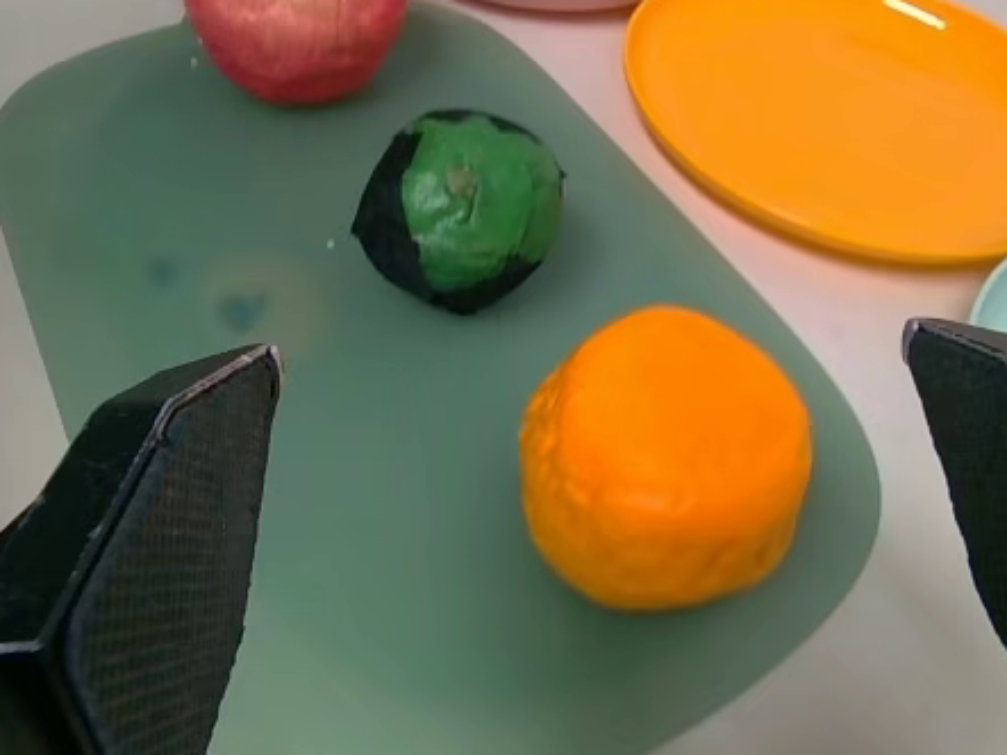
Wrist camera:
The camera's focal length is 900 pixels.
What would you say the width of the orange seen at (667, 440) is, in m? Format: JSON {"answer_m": 0.067}
